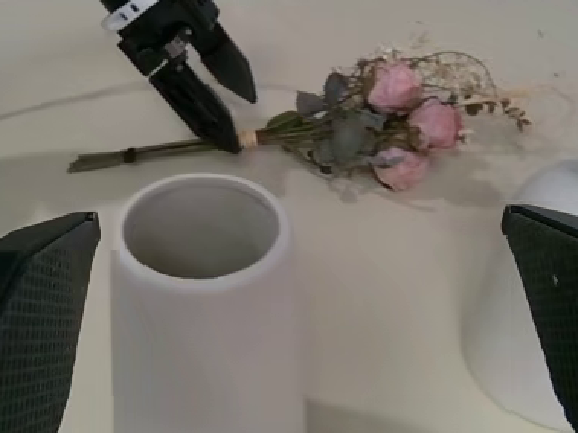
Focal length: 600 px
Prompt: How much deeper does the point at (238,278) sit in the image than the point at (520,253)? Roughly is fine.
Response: 6 cm

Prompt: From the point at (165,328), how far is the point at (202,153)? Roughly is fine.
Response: 28 cm

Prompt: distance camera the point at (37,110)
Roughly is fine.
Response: 47 cm

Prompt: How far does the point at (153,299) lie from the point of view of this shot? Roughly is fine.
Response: 16 cm

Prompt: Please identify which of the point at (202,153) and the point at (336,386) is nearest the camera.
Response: the point at (336,386)

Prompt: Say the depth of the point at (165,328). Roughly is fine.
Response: 17 cm

